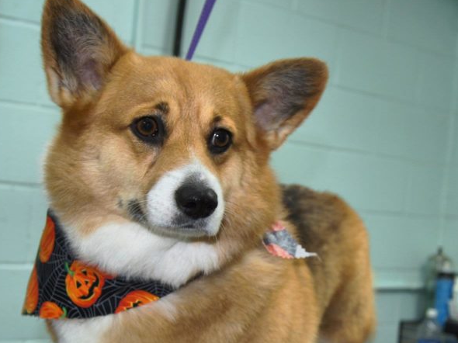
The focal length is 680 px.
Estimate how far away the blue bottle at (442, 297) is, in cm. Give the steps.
Endpoints: (448, 268), (441, 326)
Physical size ≈ 26.2 cm
Apparent size = √((448 - 441)² + (326 - 268)²) = 58 px
Distance = focal length × physical size / apparent size = 680 × 26.2 / 58 = 307.2 cm
